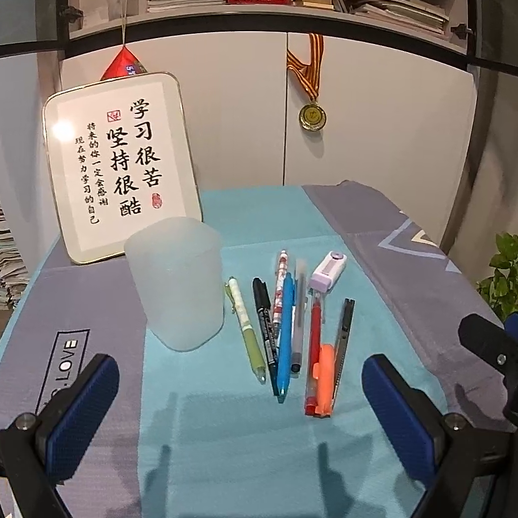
Hey, how would you shift the orange highlighter at x=323, y=369 so it ends up where the blue pen at x=285, y=349 is? Use the camera's left/right, up/down and forward/back.
A: right 0.030 meters / up 0.015 meters / forward 0.011 meters B: left 0.030 meters / up 0.015 meters / forward 0.011 meters
B

Which direction, right or left, gets the blue pen at x=285, y=349 over to the frosted plastic cup at x=188, y=304?
A: right B: left
B

Someone wants to drag the frosted plastic cup at x=188, y=304 to the medal at x=312, y=117. Do they drag it right or left in the picture?
A: right B: left
A

Is the blue pen at x=285, y=349 down or up from the medal at x=312, y=117 as it appears in the image?
A: up B: down
B

